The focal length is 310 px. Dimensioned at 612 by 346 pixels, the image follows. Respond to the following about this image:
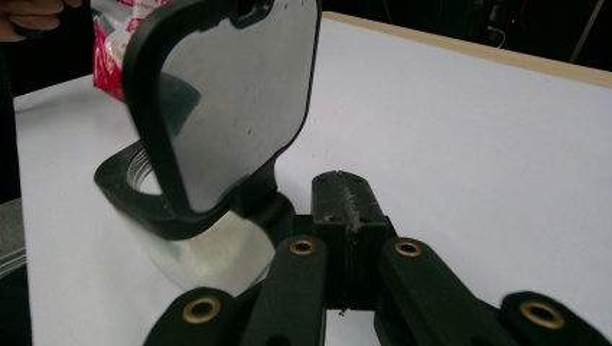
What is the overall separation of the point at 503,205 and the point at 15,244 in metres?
1.513

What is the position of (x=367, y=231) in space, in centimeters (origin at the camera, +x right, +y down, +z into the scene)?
(1.5, 1.4, 7.7)

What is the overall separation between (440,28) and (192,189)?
4.907 feet

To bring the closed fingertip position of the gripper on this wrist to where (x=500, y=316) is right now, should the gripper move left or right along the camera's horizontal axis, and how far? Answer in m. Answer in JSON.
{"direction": "right", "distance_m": 0.025}

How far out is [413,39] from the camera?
463 mm

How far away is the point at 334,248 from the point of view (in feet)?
0.257

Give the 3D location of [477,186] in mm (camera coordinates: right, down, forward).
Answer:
(128, 11, 233)

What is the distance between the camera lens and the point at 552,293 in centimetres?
16.9

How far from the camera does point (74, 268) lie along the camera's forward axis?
0.704 ft

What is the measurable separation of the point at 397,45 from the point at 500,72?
0.479 ft

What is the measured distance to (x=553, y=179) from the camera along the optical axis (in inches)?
9.05

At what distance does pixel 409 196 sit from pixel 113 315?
0.209 metres

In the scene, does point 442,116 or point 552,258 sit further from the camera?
point 442,116

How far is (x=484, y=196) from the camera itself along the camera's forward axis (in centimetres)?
22.5

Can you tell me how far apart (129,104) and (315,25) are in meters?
0.069

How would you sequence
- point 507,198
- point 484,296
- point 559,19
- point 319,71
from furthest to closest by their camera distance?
point 559,19
point 319,71
point 507,198
point 484,296

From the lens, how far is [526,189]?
22.6 cm

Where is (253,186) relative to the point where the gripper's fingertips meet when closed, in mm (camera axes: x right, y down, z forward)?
(-30, -1, 17)

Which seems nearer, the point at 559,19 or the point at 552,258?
the point at 552,258

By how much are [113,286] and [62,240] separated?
0.073 m

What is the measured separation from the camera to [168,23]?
0.205 feet

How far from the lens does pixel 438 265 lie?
64 mm

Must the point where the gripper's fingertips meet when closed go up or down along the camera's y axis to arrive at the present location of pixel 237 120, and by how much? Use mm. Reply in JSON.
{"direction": "up", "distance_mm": 23}

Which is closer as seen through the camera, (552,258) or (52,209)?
(552,258)

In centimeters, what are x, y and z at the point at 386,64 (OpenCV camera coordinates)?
(10.5, -14.2, 40.9)

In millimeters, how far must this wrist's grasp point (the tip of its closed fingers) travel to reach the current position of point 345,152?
171

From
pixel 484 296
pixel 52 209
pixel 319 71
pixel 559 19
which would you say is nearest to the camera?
pixel 484 296
